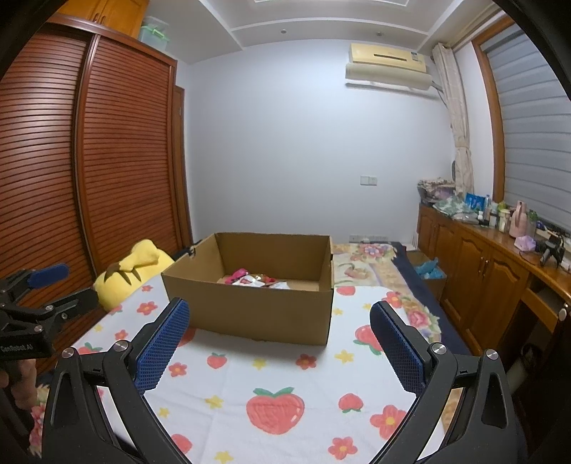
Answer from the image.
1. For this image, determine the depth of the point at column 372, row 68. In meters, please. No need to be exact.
1.44 m.
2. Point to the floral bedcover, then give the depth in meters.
column 370, row 264, 1.24 m
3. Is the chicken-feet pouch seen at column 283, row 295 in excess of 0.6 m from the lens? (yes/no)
I'd need a view that shows the chicken-feet pouch, and this one doesn't.
